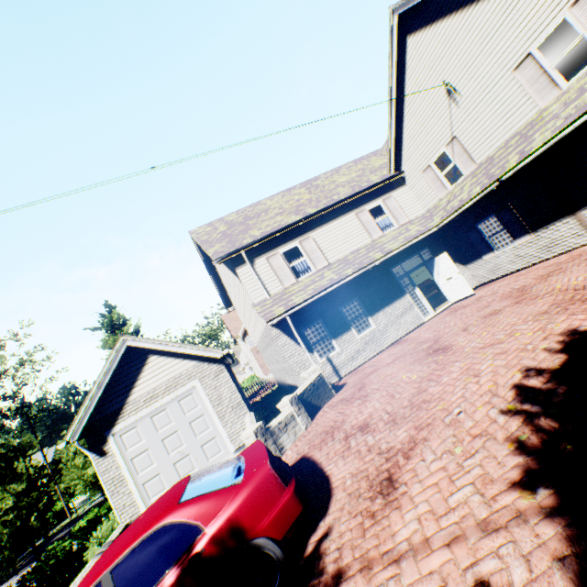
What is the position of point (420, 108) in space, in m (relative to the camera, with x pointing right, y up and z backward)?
(5.52, 8.03, -12.75)

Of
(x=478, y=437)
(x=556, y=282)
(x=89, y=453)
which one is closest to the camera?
(x=478, y=437)

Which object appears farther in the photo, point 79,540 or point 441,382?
point 79,540

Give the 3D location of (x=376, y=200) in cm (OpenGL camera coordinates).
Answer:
(421, 472, -1488)

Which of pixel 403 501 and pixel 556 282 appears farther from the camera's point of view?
pixel 556 282

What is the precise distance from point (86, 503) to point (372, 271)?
4377 centimetres

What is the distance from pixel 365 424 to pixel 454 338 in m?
3.81

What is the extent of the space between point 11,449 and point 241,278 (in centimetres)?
1476

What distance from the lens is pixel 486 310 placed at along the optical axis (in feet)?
29.9

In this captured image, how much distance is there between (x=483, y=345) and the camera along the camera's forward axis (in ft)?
19.8

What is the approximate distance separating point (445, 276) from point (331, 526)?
12.6 meters

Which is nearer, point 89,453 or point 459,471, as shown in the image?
point 459,471

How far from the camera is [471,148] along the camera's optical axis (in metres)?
11.7

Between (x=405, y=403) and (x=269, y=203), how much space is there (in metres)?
15.2

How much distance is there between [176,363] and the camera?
1134cm

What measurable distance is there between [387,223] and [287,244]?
559cm

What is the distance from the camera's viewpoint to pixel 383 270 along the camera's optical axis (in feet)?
45.6

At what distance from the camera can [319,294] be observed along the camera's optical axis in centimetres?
1151

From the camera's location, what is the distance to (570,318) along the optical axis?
4980 millimetres

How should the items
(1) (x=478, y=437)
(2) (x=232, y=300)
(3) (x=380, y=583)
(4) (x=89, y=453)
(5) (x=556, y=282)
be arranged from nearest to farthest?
(3) (x=380, y=583), (1) (x=478, y=437), (5) (x=556, y=282), (4) (x=89, y=453), (2) (x=232, y=300)

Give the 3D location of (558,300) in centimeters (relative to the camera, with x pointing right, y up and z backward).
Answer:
(552, -14, -612)

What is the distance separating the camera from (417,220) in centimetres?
1459

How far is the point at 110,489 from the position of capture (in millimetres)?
9969
